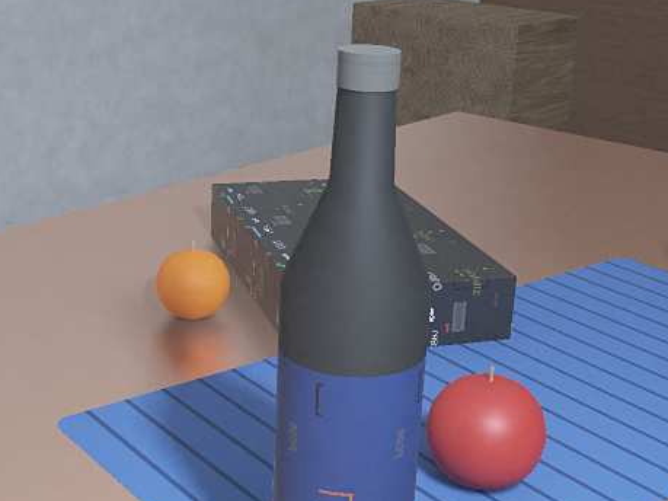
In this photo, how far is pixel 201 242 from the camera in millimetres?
1167

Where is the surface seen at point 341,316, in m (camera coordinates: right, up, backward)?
(0.003, -0.031, -0.526)

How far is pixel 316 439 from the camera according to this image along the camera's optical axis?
0.551m

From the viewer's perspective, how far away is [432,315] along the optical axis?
3.054 ft

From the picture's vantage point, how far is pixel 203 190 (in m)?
1.348

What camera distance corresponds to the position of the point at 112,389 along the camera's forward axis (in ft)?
2.760

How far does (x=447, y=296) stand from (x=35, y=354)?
33.7 centimetres

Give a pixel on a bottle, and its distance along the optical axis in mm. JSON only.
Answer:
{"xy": [351, 357], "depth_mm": 532}

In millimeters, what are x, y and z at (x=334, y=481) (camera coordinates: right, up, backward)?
(0, -114, -555)

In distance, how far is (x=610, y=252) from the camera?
1.198m

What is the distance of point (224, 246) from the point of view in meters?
1.124

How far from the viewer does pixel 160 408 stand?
81.6 cm

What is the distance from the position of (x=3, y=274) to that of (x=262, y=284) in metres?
0.256
